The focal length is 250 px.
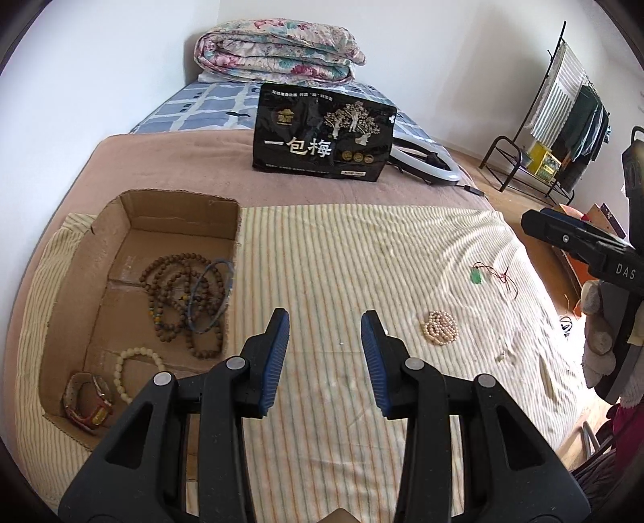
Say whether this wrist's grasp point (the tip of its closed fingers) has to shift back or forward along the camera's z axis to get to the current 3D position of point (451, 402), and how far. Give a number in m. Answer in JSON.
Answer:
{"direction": "back", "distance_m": 0.068}

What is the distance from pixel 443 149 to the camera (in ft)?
2.456

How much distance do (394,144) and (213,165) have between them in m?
0.498

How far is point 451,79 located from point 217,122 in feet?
5.676

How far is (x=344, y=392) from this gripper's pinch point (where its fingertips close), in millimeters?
125

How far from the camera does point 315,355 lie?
22.7 centimetres

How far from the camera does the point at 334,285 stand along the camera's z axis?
0.930 feet

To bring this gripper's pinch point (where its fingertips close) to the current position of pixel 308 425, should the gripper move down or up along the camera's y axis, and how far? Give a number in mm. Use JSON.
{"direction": "down", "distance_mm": 117}

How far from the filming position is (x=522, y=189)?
1.776m

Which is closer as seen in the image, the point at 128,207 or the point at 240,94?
the point at 128,207

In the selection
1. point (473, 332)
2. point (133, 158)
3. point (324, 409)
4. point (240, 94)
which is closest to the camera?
point (324, 409)

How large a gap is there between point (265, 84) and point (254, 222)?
219mm

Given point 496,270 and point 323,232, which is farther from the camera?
point 496,270

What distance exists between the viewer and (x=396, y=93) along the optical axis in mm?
1422

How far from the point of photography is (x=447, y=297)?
30.8 centimetres

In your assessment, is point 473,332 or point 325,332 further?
point 473,332

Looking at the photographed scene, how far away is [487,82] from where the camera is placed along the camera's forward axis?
4.207ft

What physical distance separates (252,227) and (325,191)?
0.144 m

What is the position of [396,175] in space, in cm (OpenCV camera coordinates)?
(15.6, -17.0, 49.9)

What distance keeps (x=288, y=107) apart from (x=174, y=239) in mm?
261

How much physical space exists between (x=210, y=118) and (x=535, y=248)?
70.45 inches

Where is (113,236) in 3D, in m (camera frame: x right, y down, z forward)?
(-0.249, -0.021, 0.216)

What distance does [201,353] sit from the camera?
0.196 meters

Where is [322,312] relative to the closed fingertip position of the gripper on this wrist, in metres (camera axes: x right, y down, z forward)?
(-0.001, 0.027, 0.127)

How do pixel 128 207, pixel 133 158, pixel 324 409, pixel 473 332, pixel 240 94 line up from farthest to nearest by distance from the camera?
pixel 240 94
pixel 133 158
pixel 473 332
pixel 128 207
pixel 324 409

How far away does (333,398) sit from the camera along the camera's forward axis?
0.203m

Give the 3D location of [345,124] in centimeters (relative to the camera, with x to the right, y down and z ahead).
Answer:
(3.6, -21.7, 37.4)
